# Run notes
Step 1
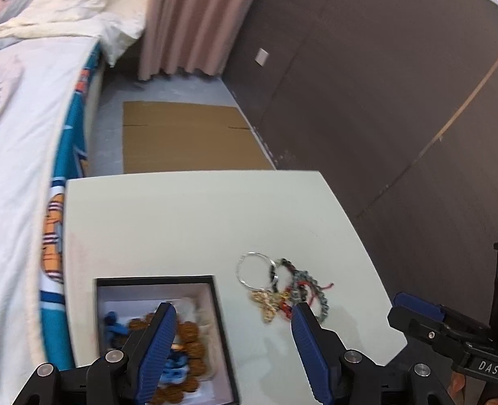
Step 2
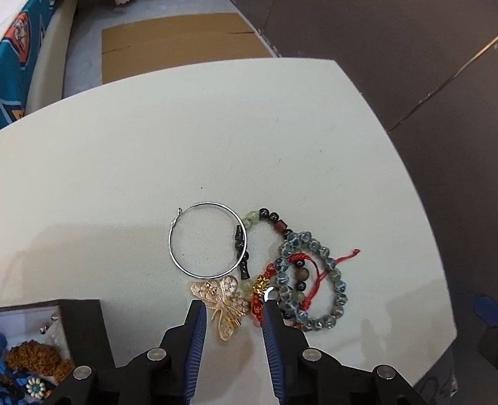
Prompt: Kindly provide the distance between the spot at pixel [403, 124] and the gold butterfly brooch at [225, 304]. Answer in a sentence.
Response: I get 25.3 inches.

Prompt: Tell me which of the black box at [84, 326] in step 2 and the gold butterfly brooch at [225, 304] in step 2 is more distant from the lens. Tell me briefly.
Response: The gold butterfly brooch, I'd say.

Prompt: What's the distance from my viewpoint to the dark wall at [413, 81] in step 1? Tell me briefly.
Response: Around 23.1 inches.

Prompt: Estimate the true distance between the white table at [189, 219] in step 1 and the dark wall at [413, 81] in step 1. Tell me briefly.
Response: Somewhere around 30.1 inches.

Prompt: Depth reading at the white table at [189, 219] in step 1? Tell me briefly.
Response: 12.1 inches.

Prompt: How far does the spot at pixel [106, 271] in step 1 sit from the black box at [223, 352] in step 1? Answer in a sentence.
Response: The distance is about 5.9 inches.

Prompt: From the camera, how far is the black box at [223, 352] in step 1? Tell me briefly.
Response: Somewhere near 6.9 inches.

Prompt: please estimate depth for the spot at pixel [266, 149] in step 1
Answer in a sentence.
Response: It's 50.5 inches away.

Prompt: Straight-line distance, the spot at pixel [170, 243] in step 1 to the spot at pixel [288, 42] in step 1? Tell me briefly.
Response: Best guess: 47.4 inches.

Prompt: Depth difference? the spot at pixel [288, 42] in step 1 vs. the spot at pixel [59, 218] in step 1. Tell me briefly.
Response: 32.4 inches, approximately.

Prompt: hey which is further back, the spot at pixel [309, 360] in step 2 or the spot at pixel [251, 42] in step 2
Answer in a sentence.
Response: The spot at pixel [251, 42] in step 2 is more distant.

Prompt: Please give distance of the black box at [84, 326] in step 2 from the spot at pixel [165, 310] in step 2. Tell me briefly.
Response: Roughly 2.1 inches.

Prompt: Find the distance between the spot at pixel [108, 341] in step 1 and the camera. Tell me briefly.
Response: Around 6.2 inches.

